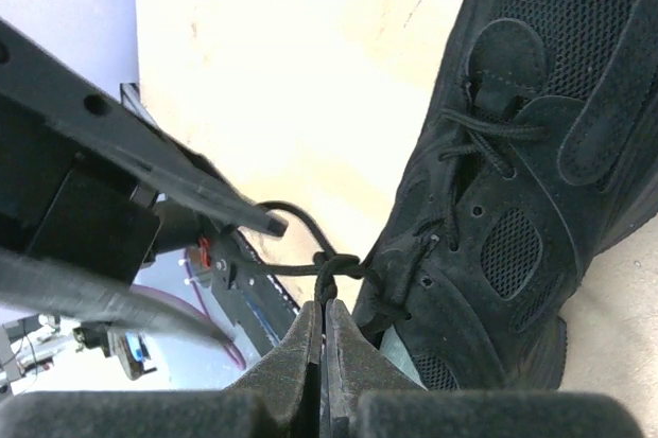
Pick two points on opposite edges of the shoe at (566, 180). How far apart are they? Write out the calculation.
Physical span ≈ 9.1 cm
Endpoints: (423, 126), (655, 214)
Span in the image = sqrt((655 - 423)^2 + (214 - 126)^2) = 248 px
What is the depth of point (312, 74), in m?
0.335
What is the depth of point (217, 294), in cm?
58.9
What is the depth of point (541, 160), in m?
0.142
